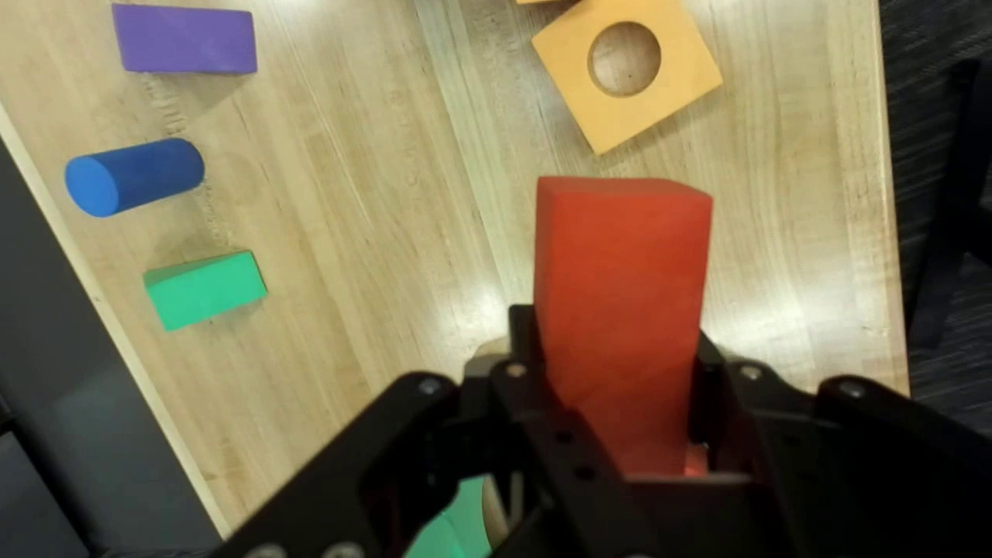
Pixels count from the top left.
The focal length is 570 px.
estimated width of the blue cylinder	3.9 centimeters.
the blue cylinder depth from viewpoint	34.4 centimeters.
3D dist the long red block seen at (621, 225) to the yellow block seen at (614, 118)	20.4 centimeters.
